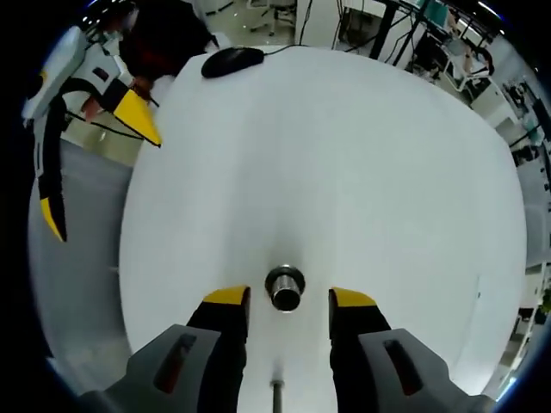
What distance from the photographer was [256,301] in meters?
0.16

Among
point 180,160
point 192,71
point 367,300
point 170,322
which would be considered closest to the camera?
point 367,300

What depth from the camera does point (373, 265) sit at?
17.0 centimetres

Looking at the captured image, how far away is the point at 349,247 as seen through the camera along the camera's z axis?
17.4 cm

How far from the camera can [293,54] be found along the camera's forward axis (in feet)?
0.80

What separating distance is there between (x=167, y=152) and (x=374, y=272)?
28.8cm

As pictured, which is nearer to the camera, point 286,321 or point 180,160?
point 286,321

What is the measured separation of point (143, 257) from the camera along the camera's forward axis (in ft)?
0.56

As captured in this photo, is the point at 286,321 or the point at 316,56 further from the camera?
the point at 316,56

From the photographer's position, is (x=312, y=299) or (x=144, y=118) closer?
(x=144, y=118)

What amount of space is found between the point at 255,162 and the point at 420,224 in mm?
213

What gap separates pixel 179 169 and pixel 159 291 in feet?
0.48

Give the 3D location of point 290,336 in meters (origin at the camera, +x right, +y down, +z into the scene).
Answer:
(0.009, 0.128, 0.154)

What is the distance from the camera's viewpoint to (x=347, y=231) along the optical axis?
0.583 feet

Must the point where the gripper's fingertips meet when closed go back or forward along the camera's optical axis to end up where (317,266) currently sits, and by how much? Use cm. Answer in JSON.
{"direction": "forward", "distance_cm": 4.5}

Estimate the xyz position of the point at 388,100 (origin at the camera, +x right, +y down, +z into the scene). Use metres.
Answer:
(0.175, -0.181, 0.221)

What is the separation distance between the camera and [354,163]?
194 millimetres

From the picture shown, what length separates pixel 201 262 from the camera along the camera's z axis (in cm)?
17.0

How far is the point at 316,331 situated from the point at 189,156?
0.24 m

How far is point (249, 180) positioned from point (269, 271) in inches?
3.76

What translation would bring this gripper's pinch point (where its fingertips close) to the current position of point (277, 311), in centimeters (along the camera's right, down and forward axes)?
(-0.8, 3.8, 3.5)

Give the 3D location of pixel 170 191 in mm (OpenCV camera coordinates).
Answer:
(-133, -23, 188)

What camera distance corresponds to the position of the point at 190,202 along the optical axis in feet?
0.60

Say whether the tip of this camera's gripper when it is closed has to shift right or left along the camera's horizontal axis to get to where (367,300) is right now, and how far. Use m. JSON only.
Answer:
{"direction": "right", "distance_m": 0.042}

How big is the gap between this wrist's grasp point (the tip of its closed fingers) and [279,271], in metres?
0.03

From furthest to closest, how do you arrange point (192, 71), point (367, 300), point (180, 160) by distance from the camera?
point (192, 71) > point (180, 160) > point (367, 300)

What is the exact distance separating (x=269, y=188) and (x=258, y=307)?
12.2 centimetres
